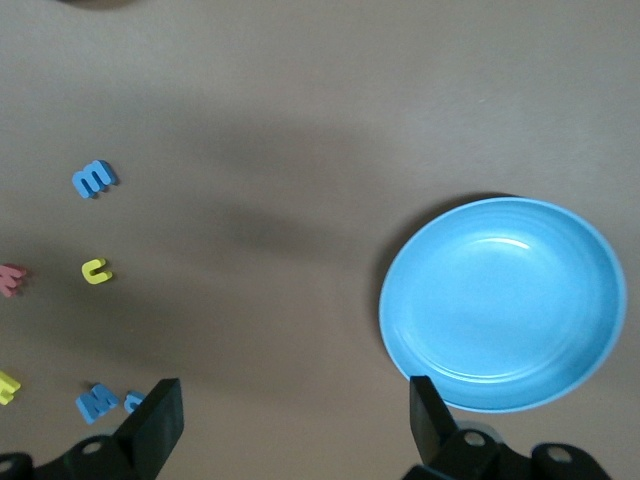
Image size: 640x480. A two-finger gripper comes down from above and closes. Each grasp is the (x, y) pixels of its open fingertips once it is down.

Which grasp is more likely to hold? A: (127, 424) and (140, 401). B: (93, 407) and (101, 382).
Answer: B

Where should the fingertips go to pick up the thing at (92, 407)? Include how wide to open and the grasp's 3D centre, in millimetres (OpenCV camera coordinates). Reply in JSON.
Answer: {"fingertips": [[84, 375], [117, 417]], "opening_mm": 59, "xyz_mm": [-240, 169, 417]}

